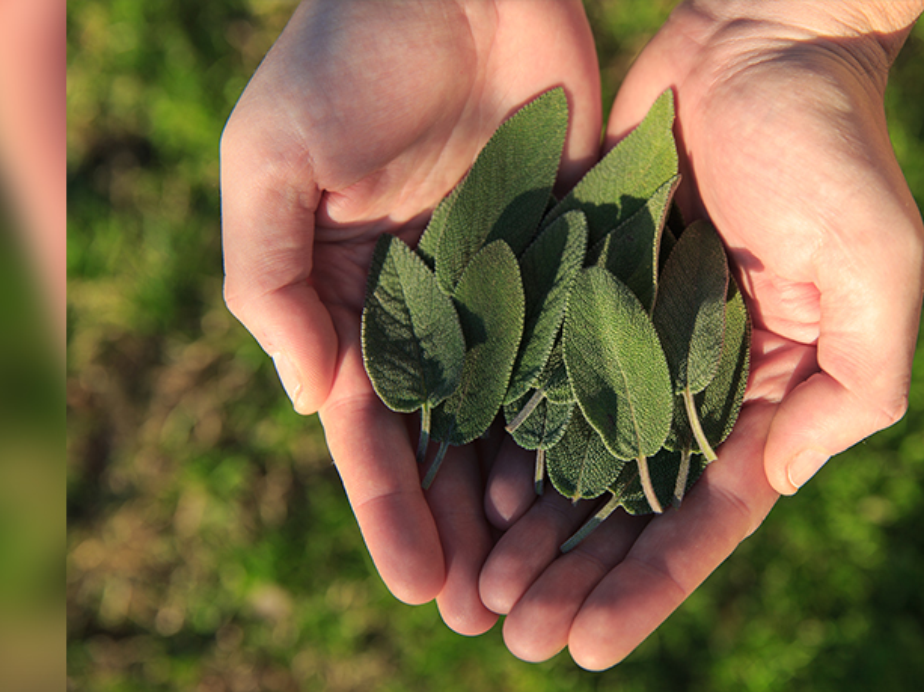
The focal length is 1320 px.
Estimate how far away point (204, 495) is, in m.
0.40
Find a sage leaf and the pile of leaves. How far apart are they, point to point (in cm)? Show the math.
Sage leaf: pixel (486, 342), depth ≈ 28.5 cm
Pile of leaves: pixel (569, 318), depth ≈ 28.0 cm
Difference in the image plane ≈ 1.8 cm
Depth difference = 28.5 − 28.0 = 0.5 cm
Straight-line distance = √(difference in the image plane² + depth difference²) = √(1.8² + 0.5²) = 1.9 cm
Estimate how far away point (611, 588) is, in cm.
28.6
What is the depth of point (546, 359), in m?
0.29
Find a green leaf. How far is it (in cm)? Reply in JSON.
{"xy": [501, 189], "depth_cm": 29.8}
